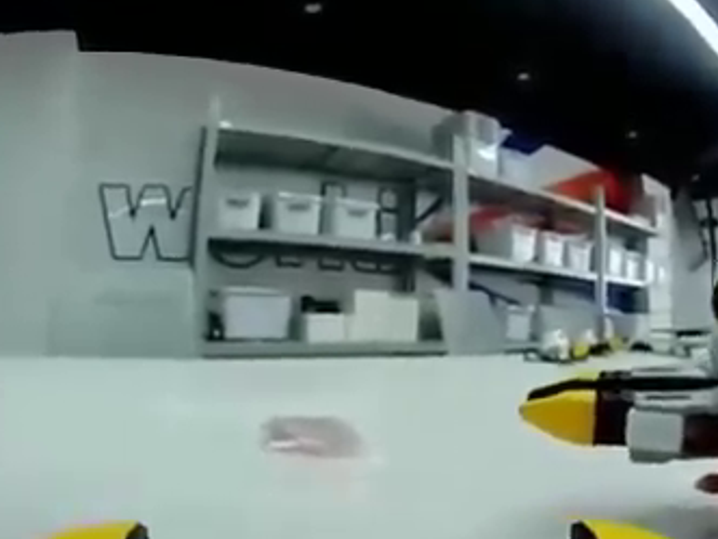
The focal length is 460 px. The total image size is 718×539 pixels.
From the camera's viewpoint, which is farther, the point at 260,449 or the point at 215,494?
the point at 260,449

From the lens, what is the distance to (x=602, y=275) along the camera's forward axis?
3533 millimetres

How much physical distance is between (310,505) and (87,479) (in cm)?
16.0

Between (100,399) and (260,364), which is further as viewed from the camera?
(260,364)

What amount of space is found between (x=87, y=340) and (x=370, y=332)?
1.782 metres

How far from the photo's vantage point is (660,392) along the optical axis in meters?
0.200

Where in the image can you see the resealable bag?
(312, 436)

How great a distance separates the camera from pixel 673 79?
3.136 meters

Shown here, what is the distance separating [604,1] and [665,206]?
2.898 m

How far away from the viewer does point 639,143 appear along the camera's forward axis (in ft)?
14.393

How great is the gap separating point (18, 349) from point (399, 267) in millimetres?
2667

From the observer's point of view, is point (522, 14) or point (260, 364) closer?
point (260, 364)

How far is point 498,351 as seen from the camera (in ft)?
6.536

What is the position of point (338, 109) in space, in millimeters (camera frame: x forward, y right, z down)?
(3357, -154, -1228)

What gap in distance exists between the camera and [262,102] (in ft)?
9.994

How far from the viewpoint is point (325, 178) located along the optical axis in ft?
10.515

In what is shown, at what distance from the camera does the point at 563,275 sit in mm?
3620

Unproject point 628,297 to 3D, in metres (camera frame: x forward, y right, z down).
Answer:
(4.028, 2.697, 0.208)
